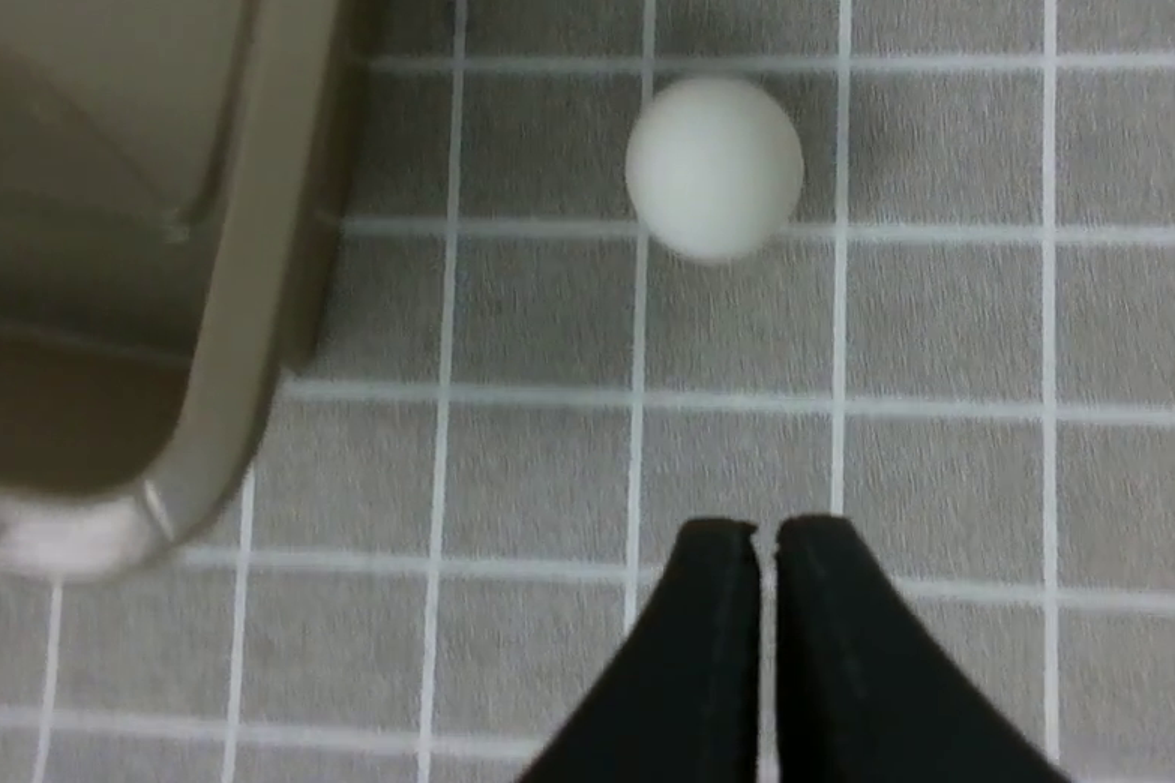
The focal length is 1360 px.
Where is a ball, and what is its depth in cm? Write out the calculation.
Pixel: (718, 165)
Edges: (715, 78), (715, 263)
Size in pixels = 263 - 78 = 185 px
True size ≈ 4.1 cm
Depth = focal length · true size / size in pixels = 1360 · 4.1 / 185 = 30.1 cm
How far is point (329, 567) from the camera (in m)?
0.33
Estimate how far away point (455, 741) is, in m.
0.33
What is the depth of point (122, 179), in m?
0.34
